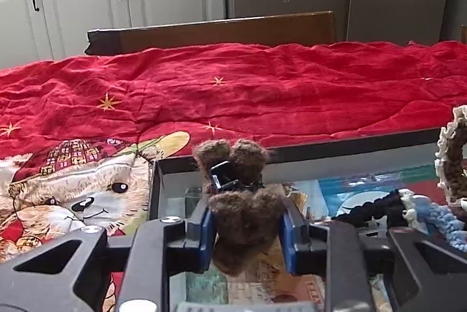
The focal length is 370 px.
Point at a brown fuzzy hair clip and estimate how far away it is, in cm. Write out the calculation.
Pixel: (246, 217)
Endpoints: (210, 210), (281, 197)
Size in pixels = √((281 − 210)² + (210 − 197)²) = 72 px
Actual size ≈ 2.8 cm
Distance from the camera = focal length × actual size / size in pixels = 370 × 2.8 / 72 = 14.4 cm
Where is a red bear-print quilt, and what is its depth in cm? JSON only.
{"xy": [49, 150], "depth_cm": 32.7}
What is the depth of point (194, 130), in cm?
36.2
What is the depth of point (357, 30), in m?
1.392
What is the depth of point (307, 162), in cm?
28.6
